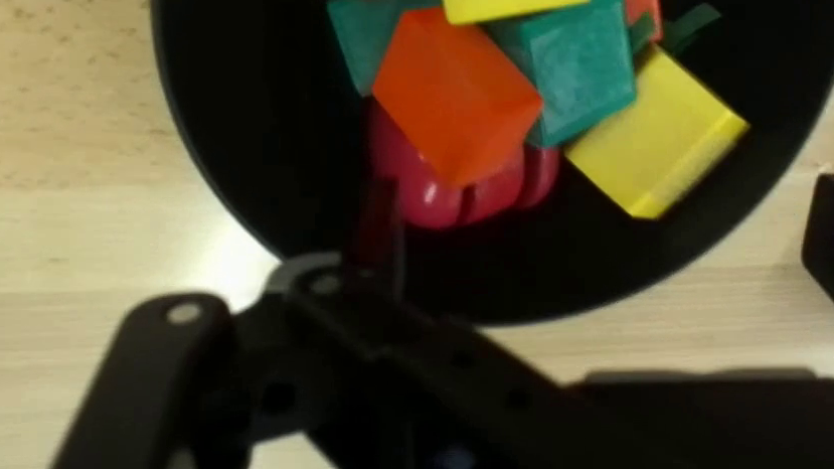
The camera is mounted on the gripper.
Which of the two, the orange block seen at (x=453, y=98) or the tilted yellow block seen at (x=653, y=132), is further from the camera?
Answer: the tilted yellow block
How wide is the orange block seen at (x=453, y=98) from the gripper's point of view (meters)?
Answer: 0.042m
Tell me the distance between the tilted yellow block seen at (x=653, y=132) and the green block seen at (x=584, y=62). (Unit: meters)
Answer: 0.037m
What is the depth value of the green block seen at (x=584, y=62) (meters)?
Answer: 0.183m
